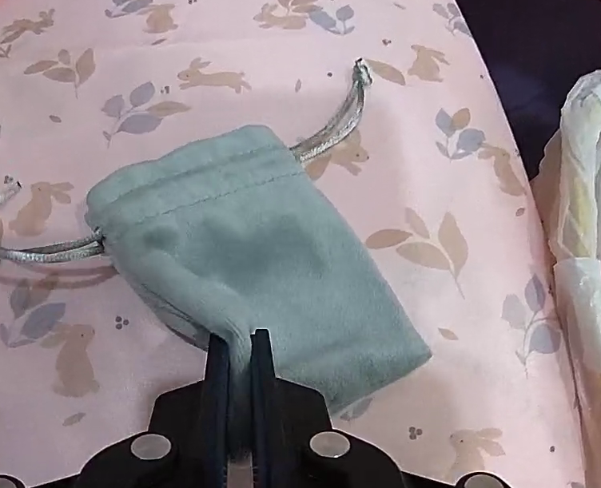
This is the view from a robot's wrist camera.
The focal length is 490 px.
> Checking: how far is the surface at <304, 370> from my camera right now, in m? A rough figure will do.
Roughly 0.13 meters from the viewpoint.
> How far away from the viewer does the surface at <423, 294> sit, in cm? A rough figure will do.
Estimated at 15 centimeters.
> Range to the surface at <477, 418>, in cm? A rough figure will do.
The surface at <477, 418> sits about 14 centimeters away.
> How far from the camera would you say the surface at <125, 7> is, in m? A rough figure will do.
I'd estimate 0.21 meters.
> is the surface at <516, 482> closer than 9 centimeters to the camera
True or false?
false
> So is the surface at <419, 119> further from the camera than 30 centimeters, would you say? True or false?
false
